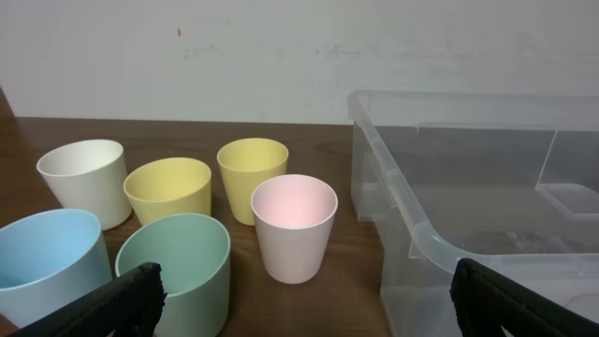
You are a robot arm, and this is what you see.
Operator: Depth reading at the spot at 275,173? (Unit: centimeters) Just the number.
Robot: 31.3
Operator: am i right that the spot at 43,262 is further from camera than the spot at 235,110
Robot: no
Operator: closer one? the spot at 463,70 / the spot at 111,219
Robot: spot at 111,219
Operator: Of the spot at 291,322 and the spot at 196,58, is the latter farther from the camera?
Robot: yes
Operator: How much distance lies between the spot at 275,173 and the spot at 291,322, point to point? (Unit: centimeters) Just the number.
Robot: 13.9
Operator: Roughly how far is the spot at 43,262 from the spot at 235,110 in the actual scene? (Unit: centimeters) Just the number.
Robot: 39.9
